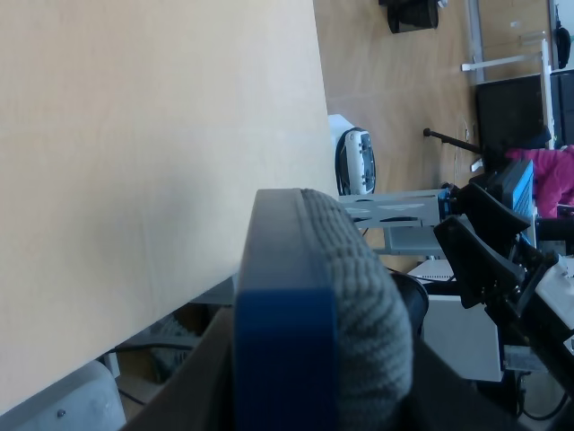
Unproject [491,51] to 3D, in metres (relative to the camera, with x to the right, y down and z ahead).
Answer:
(1.834, -1.497, 5.010)

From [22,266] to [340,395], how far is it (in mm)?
385

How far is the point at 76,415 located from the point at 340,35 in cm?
288.7

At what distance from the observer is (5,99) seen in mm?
399

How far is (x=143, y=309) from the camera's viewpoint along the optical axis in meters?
0.510

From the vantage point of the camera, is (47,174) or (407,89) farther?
(407,89)

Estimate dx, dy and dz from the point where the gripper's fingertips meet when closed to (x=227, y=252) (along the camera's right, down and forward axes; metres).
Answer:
(-0.075, 0.014, 0.508)

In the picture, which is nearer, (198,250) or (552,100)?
(198,250)

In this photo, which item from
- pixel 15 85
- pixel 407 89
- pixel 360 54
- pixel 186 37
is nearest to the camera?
pixel 15 85

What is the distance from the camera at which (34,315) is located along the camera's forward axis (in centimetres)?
41.2

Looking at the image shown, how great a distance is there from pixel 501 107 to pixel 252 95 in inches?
178.07

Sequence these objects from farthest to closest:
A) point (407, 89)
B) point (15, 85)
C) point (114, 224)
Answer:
point (407, 89), point (114, 224), point (15, 85)

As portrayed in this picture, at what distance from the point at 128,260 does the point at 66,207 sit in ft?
0.262

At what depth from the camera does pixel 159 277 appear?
1.737 ft

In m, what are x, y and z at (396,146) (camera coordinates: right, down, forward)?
(0.740, -0.482, 3.781)

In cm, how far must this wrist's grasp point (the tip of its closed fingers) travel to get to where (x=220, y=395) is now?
3.9

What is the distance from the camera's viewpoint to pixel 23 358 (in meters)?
0.402

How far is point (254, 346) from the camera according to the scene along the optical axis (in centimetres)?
7.8

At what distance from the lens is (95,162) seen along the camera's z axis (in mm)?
468

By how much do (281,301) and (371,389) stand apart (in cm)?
1.8

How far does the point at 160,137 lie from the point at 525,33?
197.46 inches

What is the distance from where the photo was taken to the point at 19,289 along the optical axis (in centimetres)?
40.2

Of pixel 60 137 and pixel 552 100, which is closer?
pixel 60 137

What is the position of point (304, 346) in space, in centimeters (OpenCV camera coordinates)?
(0.2, 1.8, 7.7)

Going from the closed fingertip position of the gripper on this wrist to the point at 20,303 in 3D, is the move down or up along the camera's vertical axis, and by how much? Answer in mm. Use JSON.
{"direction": "down", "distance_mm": 36}

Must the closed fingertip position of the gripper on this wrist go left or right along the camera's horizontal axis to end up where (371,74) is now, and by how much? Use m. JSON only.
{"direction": "right", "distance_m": 0.509}

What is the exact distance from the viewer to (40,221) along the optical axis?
1.376ft
